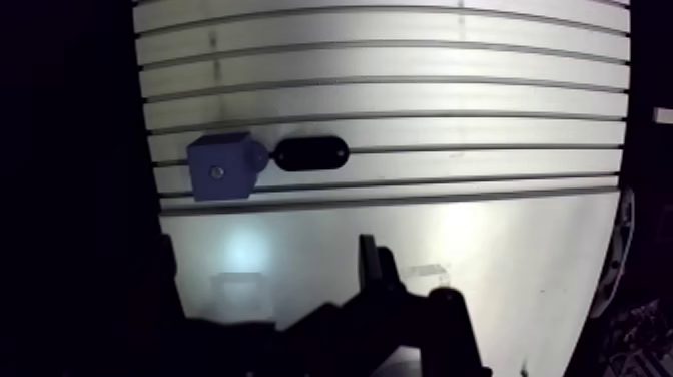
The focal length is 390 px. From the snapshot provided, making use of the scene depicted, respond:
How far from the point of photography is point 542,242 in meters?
0.582

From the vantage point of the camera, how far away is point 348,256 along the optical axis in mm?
590

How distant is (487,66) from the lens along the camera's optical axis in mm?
495

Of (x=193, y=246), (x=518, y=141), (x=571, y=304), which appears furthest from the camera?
(x=571, y=304)

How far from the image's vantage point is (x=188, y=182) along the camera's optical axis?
0.555 meters

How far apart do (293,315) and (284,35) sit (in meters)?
0.442

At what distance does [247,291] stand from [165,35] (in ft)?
1.375

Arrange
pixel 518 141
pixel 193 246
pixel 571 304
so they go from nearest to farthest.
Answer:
pixel 518 141 < pixel 193 246 < pixel 571 304

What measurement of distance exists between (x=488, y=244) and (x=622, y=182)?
300 mm

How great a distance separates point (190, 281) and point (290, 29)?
42.5 cm

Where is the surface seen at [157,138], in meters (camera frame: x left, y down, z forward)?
(0.263, -0.090, 0.530)

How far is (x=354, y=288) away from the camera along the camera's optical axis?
612 millimetres

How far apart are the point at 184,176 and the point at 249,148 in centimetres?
12.4

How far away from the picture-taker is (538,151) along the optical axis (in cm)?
54.0

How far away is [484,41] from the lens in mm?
482

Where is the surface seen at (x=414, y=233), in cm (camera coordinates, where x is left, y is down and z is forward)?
(-12.4, 5.2, 57.6)

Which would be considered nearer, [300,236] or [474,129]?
[474,129]

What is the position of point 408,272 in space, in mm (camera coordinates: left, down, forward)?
(-120, 116, 596)

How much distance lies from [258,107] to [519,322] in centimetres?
59.6

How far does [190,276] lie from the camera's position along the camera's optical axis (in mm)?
597

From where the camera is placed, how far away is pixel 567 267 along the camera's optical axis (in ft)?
1.975

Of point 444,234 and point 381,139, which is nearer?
point 381,139
